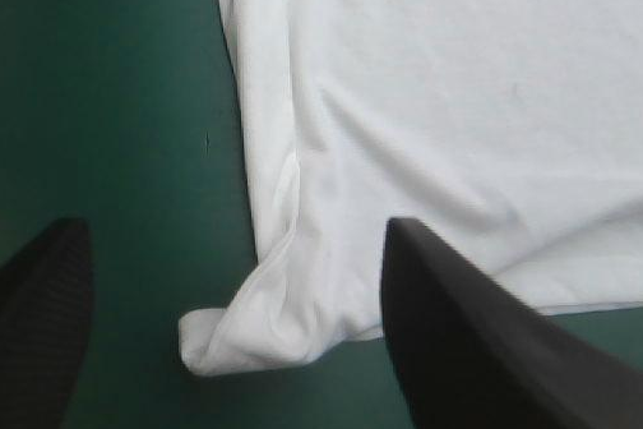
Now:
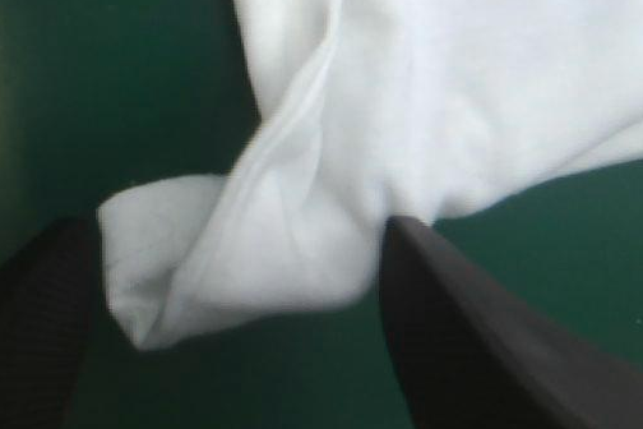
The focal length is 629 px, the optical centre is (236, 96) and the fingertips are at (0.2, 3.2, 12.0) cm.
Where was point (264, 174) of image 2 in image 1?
[258, 290]
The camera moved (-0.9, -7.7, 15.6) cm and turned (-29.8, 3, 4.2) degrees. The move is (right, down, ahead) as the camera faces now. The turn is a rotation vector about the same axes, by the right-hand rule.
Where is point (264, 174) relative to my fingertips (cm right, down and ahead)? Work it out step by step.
Match in image 1: (258, 290)
Lens distortion: small
Without the rotation = (258, 290) rotated by (29.8, -3, -4.2) degrees = (226, -46)
Shift in y = -46 - 174 = -220 px
Pixels from centre = -46 - 96 = -142 px
Depth = (focal length × move down - pixels from centre × move ahead) / shift = (629 × (-7.7) - (-142) × 15.6) / (-220) = (-4843.3 - (-2215.2)) / (-220) = -2628.1 / (-220) = 11.9 cm
Right of the camera = (x - centre x) × depth / focal length = (264 - 236) × 11.9 / 629 = 0.5 cm
Down from the camera = (y - centre y) × depth / focal length = (174 - 96) × 11.9 / 629 = 1.5 cm
Offset = (right, down, depth) - fingertips = (0.5, 1.5, 11.9) - (0.2, 3.2, 12.0) = (0.3, -1.7, -0.1) cm
Between the fingers? maybe
